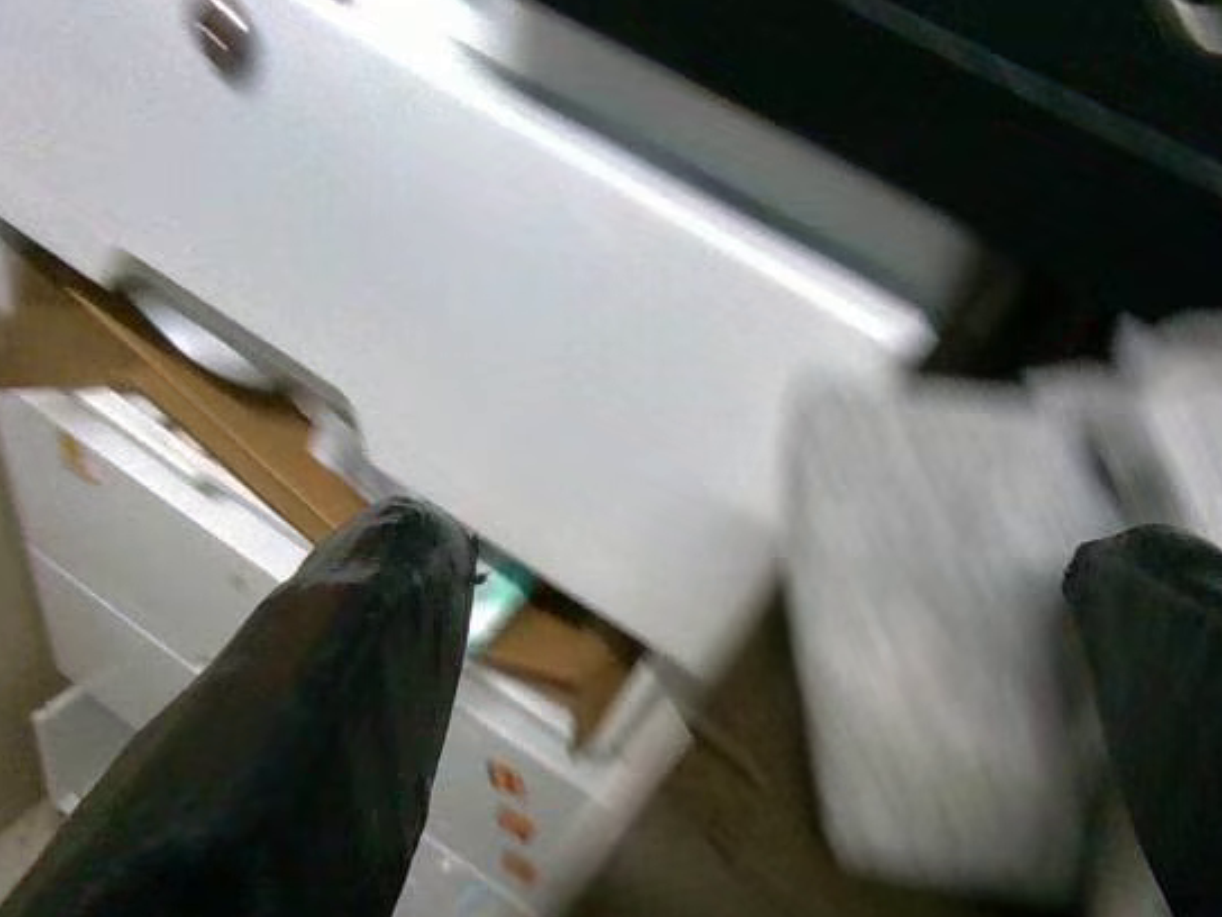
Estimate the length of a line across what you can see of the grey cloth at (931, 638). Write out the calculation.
Actual size ≈ 3.5 cm
Edges: (793, 628), (1059, 648)
Size in the image = √((1059 − 793)² + (648 − 628)²) = 267 px
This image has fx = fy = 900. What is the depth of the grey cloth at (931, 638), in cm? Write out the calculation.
Depth = focal length × actual size / size in the image = 900 × 3.5 / 267 = 11.8 cm
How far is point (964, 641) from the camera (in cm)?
11.7
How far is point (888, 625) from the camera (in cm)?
12.1
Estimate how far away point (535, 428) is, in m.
0.29
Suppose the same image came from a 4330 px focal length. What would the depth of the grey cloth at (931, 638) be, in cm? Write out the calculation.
Depth = focal length × actual size / size in the image = 4330 × 3.5 / 267 = 56.8 cm
